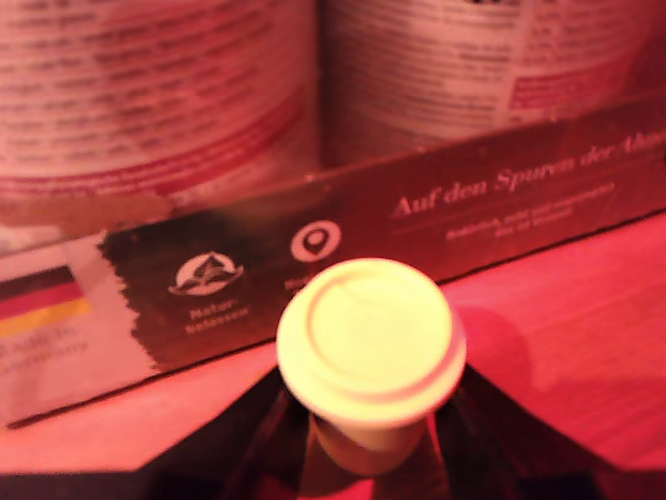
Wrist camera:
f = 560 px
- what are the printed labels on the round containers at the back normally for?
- giving product information
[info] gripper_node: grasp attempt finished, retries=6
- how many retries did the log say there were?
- the log says there were 6 retries.
- In terms of depth, which comes first from the camera: the dark printed cardboard box @ 355,236 or the point @ 370,352?
- the point @ 370,352
- The point @ 370,352 and the dark printed cardboard box @ 355,236: distance?
- about 51 mm
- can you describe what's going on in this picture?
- a small pale yellow object with a round, wide top sits between the dark fingers of a gripper, over a reddish surface. behind it is a long dark printed strip of packaging, with rounded containers covered in text further back. everything is lit in a strong red tint and looks a bit blurry.
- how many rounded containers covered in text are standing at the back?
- there are two of them.
